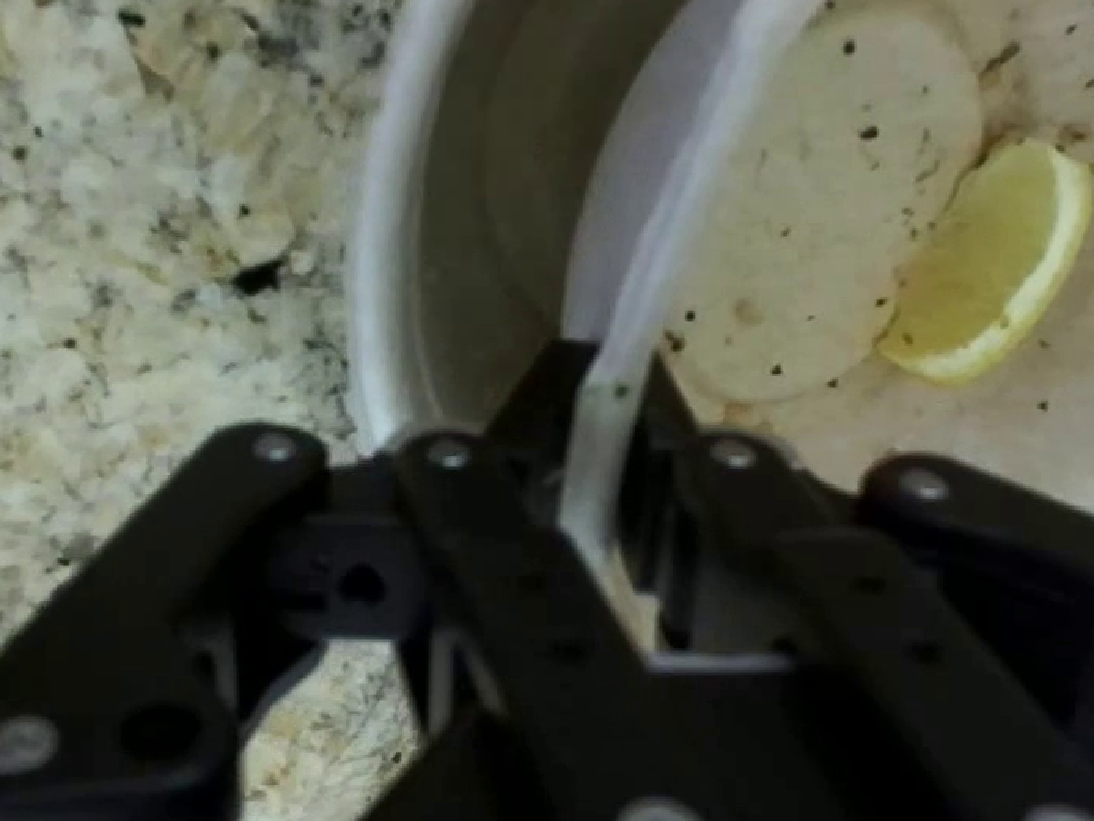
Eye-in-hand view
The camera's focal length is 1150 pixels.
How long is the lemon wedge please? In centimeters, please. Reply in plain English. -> Probably 5 centimeters.
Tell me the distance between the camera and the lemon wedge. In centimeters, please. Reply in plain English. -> 24 centimeters.
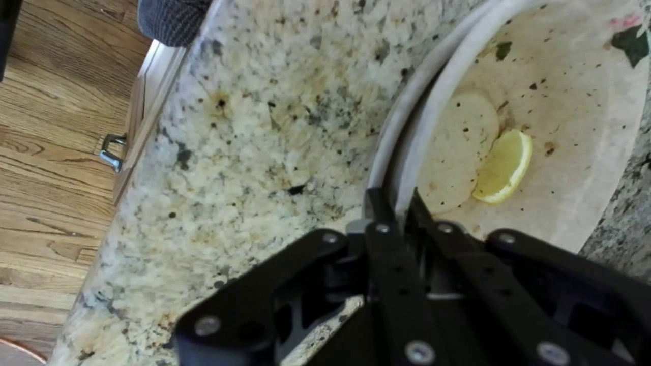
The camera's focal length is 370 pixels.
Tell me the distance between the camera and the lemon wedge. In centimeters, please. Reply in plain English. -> 26 centimeters.
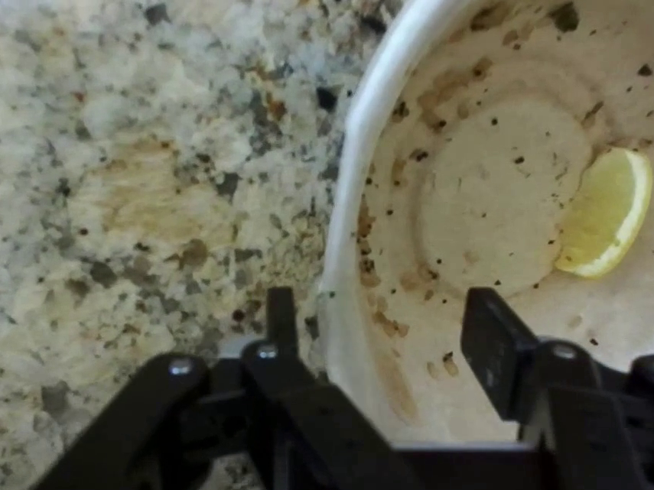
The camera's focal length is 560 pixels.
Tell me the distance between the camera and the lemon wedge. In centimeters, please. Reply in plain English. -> 23 centimeters.
